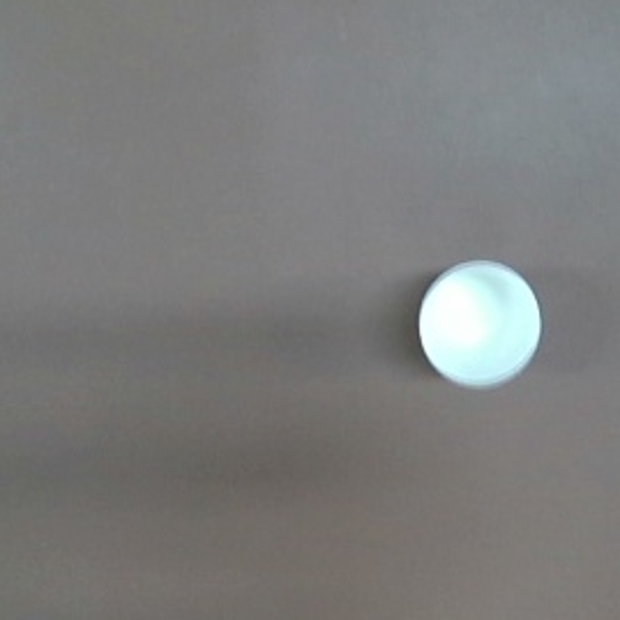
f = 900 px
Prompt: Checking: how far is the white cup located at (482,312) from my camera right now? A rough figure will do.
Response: 60 centimetres.

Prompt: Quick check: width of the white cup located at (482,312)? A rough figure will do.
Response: 8 centimetres.

